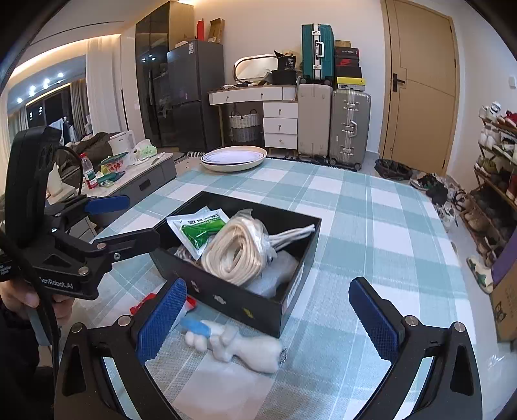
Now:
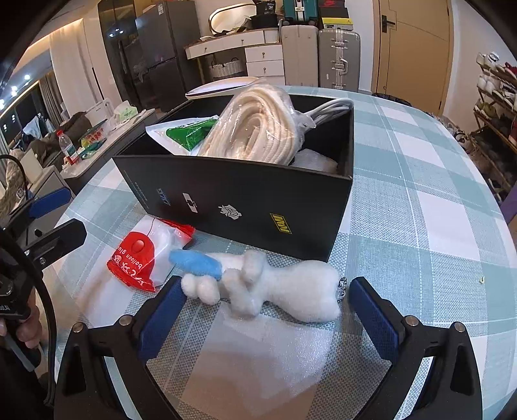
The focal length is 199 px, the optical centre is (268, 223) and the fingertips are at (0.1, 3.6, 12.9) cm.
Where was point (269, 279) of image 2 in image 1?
[237, 343]
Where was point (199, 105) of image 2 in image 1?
[209, 196]
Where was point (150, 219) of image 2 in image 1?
[163, 282]
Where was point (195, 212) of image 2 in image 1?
[198, 292]
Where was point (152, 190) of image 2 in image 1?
[169, 269]
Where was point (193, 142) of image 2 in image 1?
[200, 242]
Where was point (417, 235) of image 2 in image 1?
[357, 323]
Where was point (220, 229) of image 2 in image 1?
[213, 304]
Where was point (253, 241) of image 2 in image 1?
[233, 316]
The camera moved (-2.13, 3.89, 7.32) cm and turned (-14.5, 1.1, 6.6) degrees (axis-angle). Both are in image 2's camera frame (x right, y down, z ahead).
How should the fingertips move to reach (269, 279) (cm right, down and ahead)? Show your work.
Match in image 1: (237, 343)
Lens distortion: noticeable, but triangulation still works here
Without the rotation = (237, 343) rotated by (14.5, -1.1, -6.6) degrees = (246, 285)
Shift in x = 246 - 269 = -23 px
Pixels from centre = 246 - 268 = -22 px
Depth = (focal length * move right - pixels from centre * move ahead) / shift = (199 * (-2.13) - (-22) * 7.32) / (-23) = (-423.87 - (-161.04)) / (-23) = -262.83 / (-23) = 11.4 cm
Right of the camera = (x - centre x) * depth / focal length = (269 - 268) * 11.4 / 199 = 0.1 cm
Down from the camera = (y - centre y) * depth / focal length = (279 - 223) * 11.4 / 199 = 3.2 cm
Offset = (right, down, depth) - fingertips = (0.1, 3.2, 11.4) - (0.1, 3.6, 12.9) = (0.0, -0.4, -1.5) cm
Between the fingers? yes
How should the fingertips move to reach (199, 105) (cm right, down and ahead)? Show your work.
Match in image 1: (209, 196)
Lens distortion: too large to triangulate
Depth by eye: about 18.8 cm
Right of the camera: about -7.9 cm
Down from the camera: about -13.6 cm
Offset = (right, down, depth) - fingertips = (-7.9, -13.6, 18.8) - (0.1, 3.6, 12.9) = (-8.0, -17.2, 5.9) cm
Between the fingers? no
